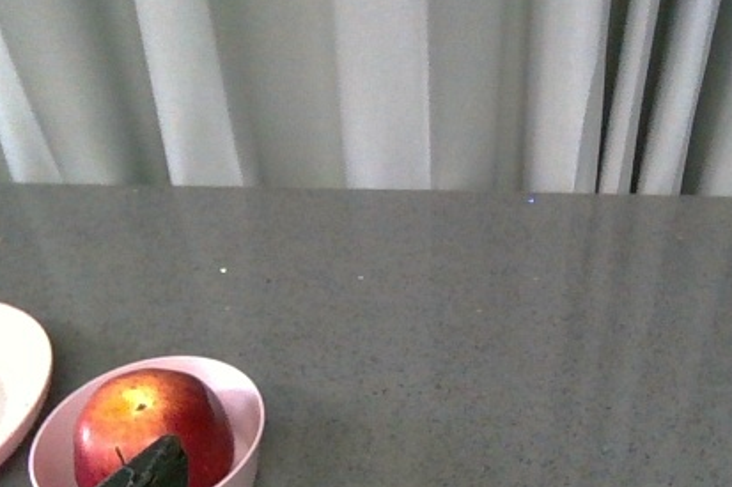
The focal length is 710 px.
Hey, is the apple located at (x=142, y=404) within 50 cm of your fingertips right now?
yes
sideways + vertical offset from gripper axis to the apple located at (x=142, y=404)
left 14.5 cm, down 14.8 cm
